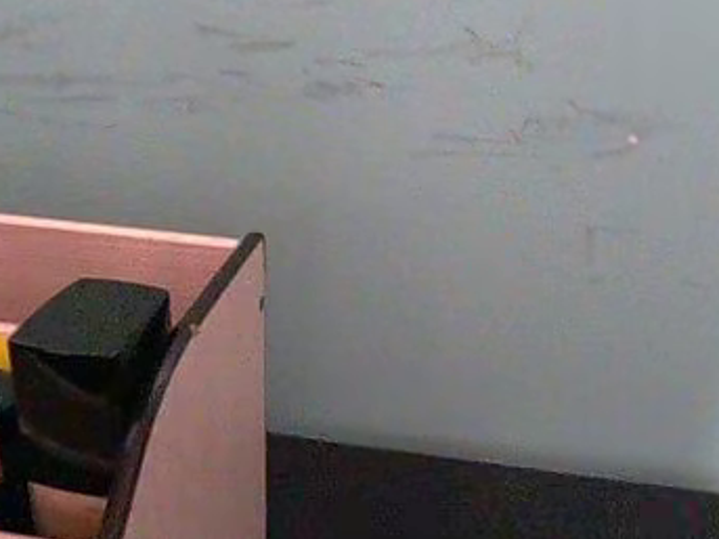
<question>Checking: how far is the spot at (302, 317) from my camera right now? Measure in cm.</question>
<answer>Approx. 38.9 centimetres</answer>
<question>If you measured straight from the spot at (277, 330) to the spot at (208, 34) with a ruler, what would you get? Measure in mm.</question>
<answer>Approx. 137 millimetres</answer>
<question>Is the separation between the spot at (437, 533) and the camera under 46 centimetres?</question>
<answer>Yes</answer>
